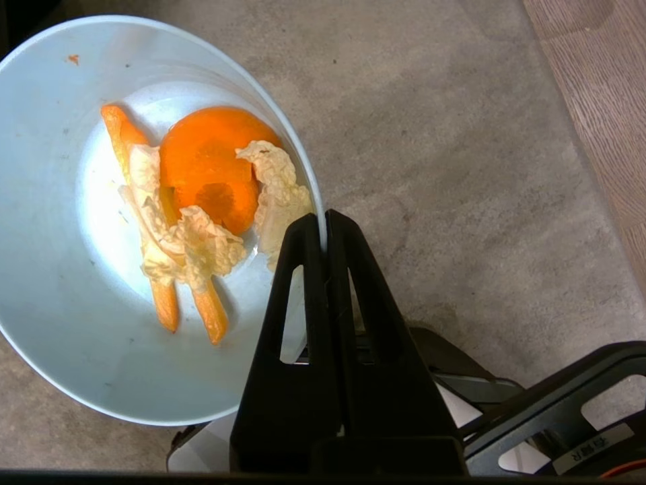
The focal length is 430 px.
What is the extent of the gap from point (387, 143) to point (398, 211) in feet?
0.377

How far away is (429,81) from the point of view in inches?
27.26

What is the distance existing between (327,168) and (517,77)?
31.8cm

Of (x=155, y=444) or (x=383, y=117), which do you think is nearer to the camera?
(x=383, y=117)

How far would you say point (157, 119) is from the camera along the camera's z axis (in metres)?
0.155

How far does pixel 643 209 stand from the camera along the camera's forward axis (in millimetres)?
722

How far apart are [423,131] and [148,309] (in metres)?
0.624

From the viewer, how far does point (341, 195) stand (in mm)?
744

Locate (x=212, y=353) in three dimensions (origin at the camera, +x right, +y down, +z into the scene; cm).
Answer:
(-4.1, 4.1, 15.7)

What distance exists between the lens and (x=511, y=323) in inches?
30.45

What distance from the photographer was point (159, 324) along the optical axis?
163 mm

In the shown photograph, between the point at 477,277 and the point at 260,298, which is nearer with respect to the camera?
the point at 260,298

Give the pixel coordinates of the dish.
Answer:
(44, 269)

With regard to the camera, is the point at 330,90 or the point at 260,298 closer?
the point at 260,298

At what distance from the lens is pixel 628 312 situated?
76.1 centimetres

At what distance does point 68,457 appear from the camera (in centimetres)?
89.9

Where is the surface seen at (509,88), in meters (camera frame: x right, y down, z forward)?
(0.282, -0.235, 0.688)

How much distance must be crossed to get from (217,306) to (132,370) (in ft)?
0.129
